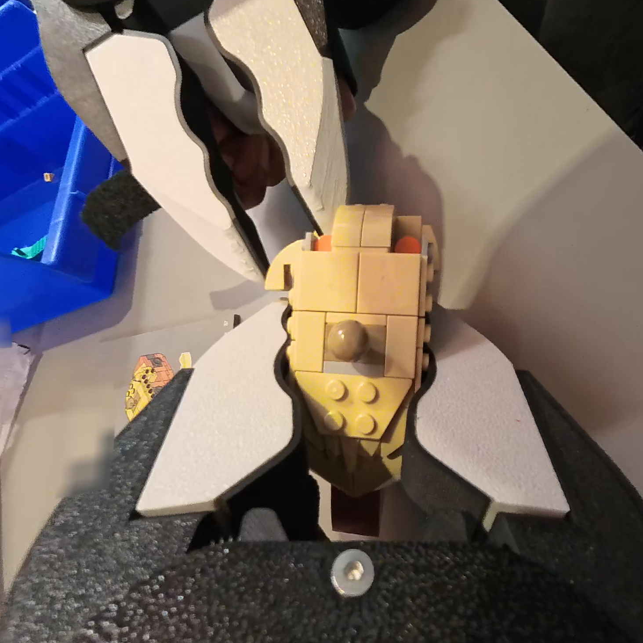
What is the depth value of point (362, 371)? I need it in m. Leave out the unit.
0.090
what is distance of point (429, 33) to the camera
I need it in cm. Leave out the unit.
24.1
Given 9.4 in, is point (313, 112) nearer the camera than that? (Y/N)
Y.
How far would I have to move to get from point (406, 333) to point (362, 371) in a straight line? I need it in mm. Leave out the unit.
15
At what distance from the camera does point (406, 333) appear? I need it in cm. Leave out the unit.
8.8
